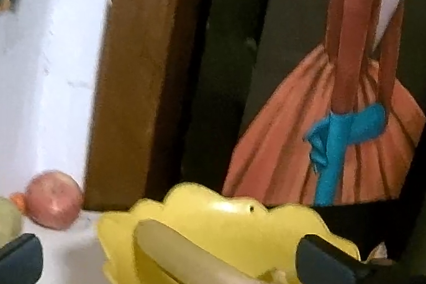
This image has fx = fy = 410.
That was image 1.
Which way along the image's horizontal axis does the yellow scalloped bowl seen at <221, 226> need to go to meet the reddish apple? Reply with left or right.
Left.
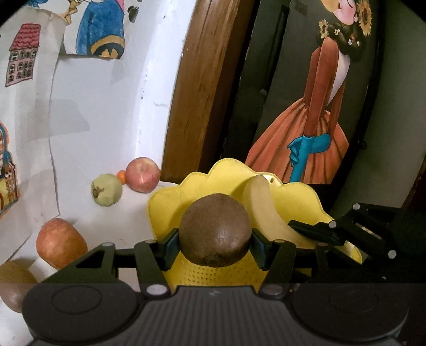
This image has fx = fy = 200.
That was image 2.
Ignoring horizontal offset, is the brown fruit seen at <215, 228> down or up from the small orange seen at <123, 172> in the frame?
Down.
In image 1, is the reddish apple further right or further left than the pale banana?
Left.
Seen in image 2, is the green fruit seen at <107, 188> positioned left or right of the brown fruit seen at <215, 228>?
Left.
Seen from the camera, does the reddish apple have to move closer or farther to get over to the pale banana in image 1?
Closer.
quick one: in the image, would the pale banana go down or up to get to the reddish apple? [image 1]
Up.
